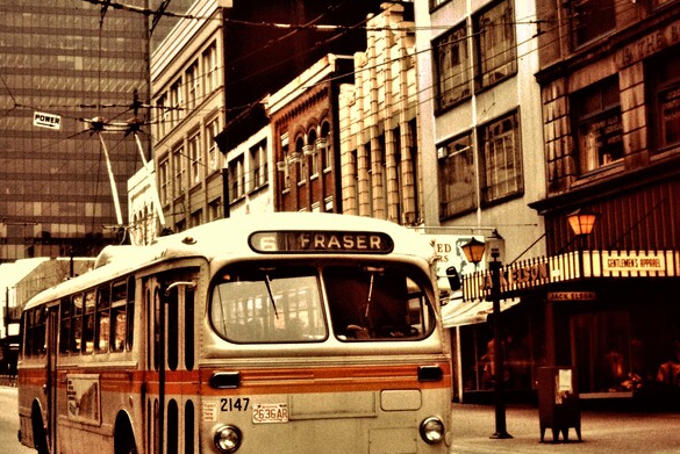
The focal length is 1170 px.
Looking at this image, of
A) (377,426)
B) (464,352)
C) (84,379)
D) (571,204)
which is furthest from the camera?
(464,352)

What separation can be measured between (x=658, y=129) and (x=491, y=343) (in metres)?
9.38

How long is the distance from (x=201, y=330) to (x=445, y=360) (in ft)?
7.13

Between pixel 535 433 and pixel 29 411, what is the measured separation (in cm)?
995

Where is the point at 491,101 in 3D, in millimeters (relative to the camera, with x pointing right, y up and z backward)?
(4470, 3713, -35035)

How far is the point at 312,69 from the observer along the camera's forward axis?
4801cm

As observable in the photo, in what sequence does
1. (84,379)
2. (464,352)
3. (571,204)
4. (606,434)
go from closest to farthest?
(84,379) → (606,434) → (571,204) → (464,352)

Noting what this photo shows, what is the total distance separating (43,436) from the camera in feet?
53.1

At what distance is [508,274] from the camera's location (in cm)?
2950

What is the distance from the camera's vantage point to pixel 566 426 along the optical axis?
19.9 m

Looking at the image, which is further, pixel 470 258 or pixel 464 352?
pixel 464 352

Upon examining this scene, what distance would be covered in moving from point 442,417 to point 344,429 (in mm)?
927

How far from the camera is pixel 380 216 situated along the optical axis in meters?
40.6

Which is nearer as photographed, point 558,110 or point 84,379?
point 84,379

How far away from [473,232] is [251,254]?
25.7 metres

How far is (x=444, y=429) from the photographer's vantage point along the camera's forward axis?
32.6ft

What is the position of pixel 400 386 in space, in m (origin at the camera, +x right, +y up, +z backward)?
(0.51, -1.34, -9.84)

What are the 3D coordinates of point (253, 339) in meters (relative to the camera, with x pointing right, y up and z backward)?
(-0.70, -0.92, -9.55)

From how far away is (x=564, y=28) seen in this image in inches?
1243

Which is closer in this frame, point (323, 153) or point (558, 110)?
point (558, 110)

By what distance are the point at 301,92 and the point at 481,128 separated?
13.9 metres

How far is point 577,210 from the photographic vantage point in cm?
2959

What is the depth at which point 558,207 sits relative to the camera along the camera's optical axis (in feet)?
103
